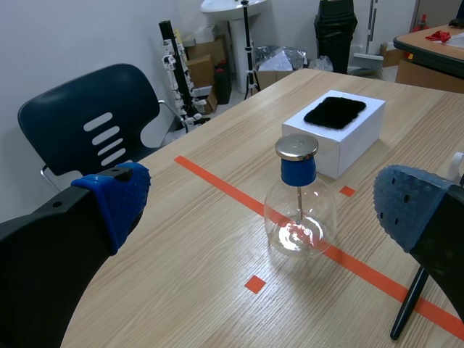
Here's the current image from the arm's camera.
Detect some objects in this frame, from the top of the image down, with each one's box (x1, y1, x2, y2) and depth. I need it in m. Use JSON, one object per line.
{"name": "white pedestal sink", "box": [200, 0, 268, 94], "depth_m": 2.076}
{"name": "black tripod", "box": [241, 0, 261, 99], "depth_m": 1.932}
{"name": "black trash bin", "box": [315, 0, 357, 74], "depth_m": 2.198}
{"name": "white box", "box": [194, 25, 218, 44], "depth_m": 2.410}
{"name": "red cloth", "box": [426, 30, 451, 43], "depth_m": 0.868}
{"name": "cardboard box", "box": [186, 35, 228, 65], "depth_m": 2.450}
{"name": "cardboard box", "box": [380, 42, 405, 67], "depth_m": 2.476}
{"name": "clear plastic bag", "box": [254, 46, 307, 71], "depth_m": 2.380}
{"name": "cardboard box", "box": [186, 55, 215, 88], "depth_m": 2.345}
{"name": "clear plastic bag", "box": [309, 56, 334, 72], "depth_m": 2.300}
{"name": "cardboard box", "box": [395, 59, 464, 94], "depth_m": 0.970}
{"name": "dark blue chair", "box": [18, 64, 164, 191], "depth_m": 0.960}
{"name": "cardboard box", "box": [257, 70, 294, 90], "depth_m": 2.263}
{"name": "cardboard box", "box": [197, 87, 218, 115], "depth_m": 2.350}
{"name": "white box", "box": [282, 91, 385, 179], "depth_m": 0.442}
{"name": "clear glass jar", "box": [264, 136, 336, 257], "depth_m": 0.332}
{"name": "black pen", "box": [390, 266, 428, 340], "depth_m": 0.300}

